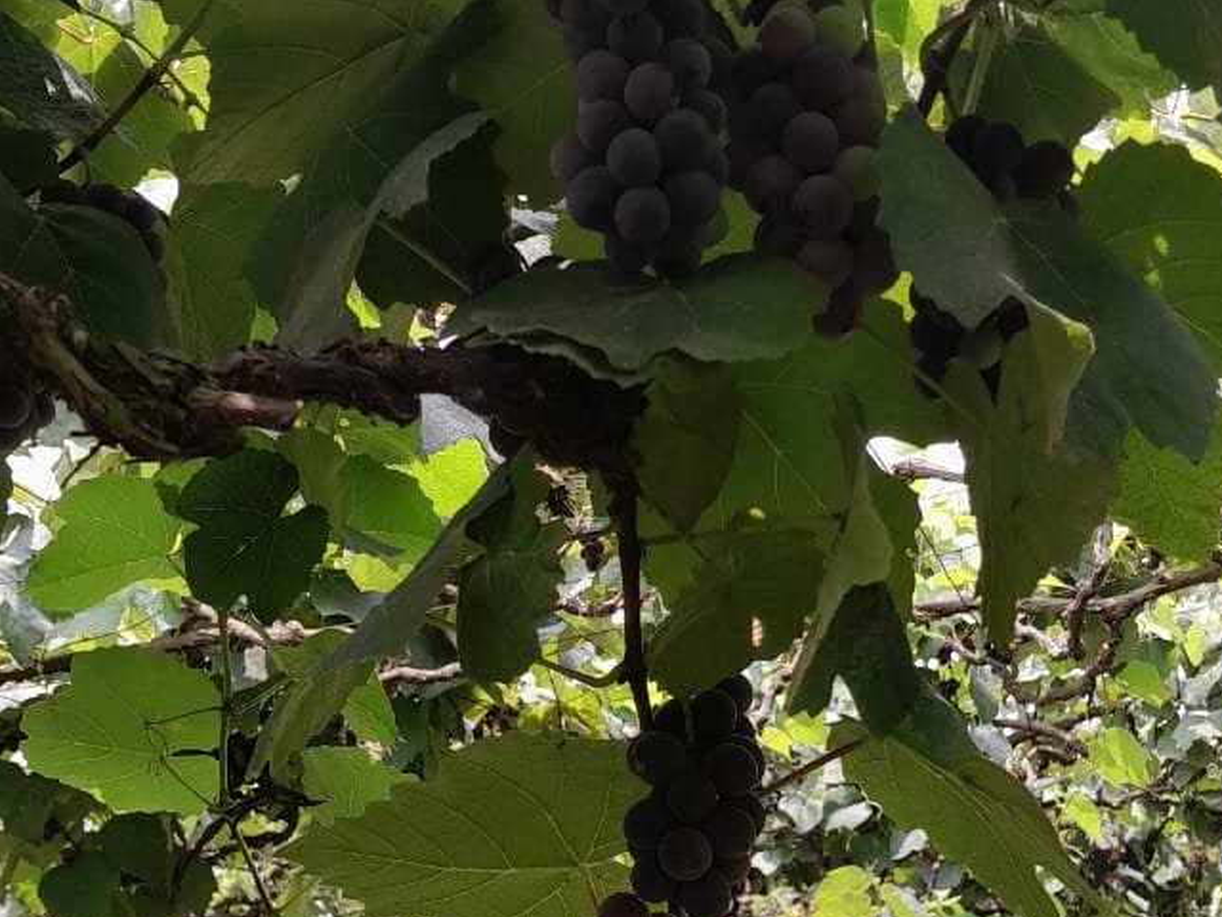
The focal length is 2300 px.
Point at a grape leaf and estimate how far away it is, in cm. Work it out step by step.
Location: (650, 314)
Endpoints: (449, 323), (816, 308)
Apparent size = √((816 - 449)² + (323 - 308)²) = 367 px
Real size ≈ 11.4 cm
Depth = focal length · real size / apparent size = 2300 · 11.4 / 367 = 71.4 cm
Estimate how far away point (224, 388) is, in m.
0.833
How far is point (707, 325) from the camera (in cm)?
70.7
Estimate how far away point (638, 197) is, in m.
0.717
